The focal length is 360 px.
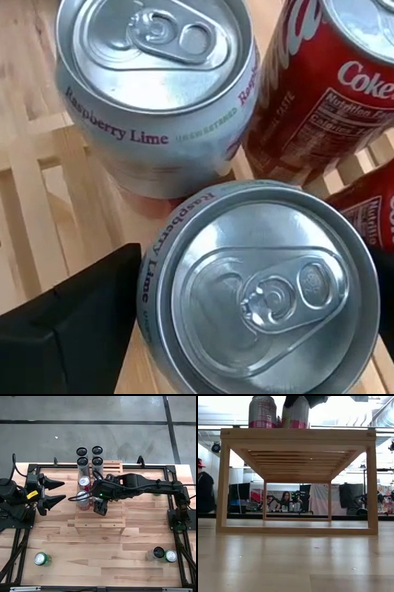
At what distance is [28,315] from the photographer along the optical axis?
65mm

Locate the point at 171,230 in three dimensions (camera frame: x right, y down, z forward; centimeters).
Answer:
(-0.6, 0.8, 8.9)

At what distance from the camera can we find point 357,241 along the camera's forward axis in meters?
0.086

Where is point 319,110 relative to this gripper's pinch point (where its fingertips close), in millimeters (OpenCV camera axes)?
(26, -50, 19)

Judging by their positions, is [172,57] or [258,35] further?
[258,35]

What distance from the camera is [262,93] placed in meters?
0.161

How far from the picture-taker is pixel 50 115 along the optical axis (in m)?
0.409

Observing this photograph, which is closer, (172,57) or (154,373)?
(172,57)

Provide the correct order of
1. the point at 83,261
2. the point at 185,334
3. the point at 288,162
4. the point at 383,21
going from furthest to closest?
the point at 83,261 → the point at 288,162 → the point at 383,21 → the point at 185,334

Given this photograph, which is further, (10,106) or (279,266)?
(10,106)

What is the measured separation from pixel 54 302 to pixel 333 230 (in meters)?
0.066

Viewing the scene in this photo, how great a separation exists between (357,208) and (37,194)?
0.176m

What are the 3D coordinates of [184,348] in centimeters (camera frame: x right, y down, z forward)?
(-0.3, 3.5, 8.1)

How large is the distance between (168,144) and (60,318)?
0.055 metres

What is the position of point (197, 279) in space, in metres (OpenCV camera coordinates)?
(0.000, 0.020, 0.085)

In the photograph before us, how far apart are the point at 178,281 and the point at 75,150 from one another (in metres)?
0.161

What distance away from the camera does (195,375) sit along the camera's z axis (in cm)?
8.1

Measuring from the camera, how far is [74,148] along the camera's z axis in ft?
0.727

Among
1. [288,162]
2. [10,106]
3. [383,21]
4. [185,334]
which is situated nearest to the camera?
[185,334]

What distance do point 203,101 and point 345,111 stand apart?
5.6 cm

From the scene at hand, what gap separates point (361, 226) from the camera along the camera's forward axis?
0.110 metres

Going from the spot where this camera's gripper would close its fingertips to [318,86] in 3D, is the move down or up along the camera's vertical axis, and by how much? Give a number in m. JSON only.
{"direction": "up", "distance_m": 0.056}

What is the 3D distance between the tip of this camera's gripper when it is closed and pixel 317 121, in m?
0.060

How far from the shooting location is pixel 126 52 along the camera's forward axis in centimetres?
10.0

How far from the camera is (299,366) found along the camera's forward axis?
0.083 metres

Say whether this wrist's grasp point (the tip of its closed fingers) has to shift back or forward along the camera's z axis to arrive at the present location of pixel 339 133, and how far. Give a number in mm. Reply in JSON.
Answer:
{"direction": "forward", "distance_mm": 28}

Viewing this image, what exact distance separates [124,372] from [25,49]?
0.387 m
